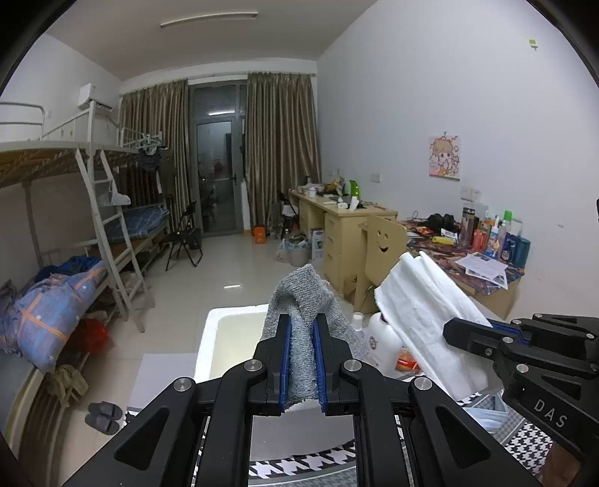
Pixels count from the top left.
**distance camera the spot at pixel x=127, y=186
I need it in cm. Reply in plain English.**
Along the camera's viewing axis, the spot at pixel x=127, y=186 is 276.9 cm out.

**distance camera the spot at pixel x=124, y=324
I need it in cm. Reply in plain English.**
Along the camera's viewing axis, the spot at pixel x=124, y=324 is 148.2 cm out.

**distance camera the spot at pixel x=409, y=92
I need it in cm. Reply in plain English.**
Along the camera's viewing axis, the spot at pixel x=409, y=92 is 133.2 cm out.

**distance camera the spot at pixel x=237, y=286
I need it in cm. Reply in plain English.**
Along the camera's viewing axis, the spot at pixel x=237, y=286 is 217.3 cm out.

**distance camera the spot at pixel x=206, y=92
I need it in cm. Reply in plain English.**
Along the camera's viewing axis, the spot at pixel x=206, y=92 is 272.9 cm out.

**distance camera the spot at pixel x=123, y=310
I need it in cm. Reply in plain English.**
Along the camera's viewing axis, the spot at pixel x=123, y=310 is 149.0 cm out.

